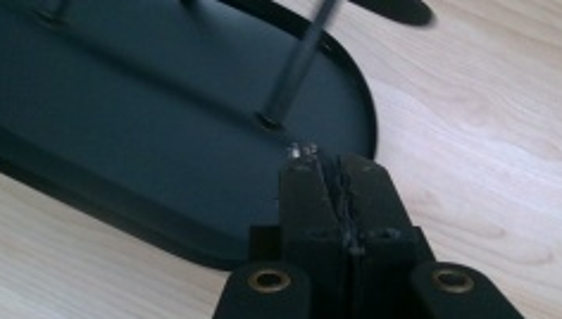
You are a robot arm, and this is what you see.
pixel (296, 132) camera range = 32 centimeters
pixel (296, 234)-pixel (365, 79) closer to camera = pixel (296, 234)
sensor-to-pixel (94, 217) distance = 32 centimeters
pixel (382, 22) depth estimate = 32 centimeters
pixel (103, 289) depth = 32 centimeters
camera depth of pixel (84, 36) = 32 centimeters
